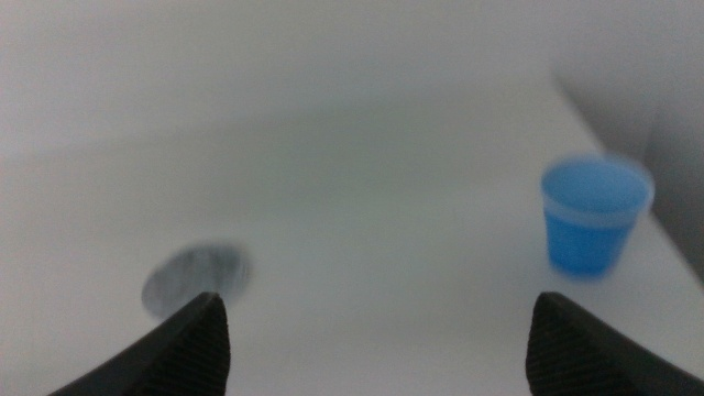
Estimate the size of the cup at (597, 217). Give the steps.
Real span ≈ 8.7 cm
Endpoints: (597, 154), (597, 276)
Apparent span = 276 - 154 = 122 px
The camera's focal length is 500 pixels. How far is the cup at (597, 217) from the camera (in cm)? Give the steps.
Distance = focal length × real span / apparent span = 500 × 8.7 / 122 = 35.7 cm
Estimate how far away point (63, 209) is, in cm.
55.3
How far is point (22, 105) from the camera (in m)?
0.607
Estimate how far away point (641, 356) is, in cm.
8.6
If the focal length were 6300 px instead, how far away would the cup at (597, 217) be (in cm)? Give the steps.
Distance = focal length × real span / apparent span = 6300 × 8.7 / 122 = 449.3 cm
